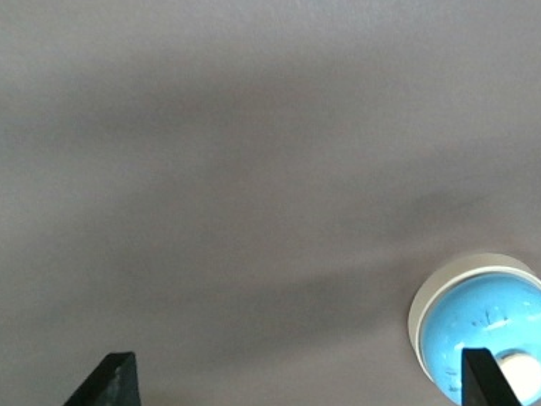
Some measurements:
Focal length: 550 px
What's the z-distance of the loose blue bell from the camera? ~20.3 cm
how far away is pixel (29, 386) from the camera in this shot ~25.2 cm
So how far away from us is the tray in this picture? not in this picture
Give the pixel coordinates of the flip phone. flip phone not visible
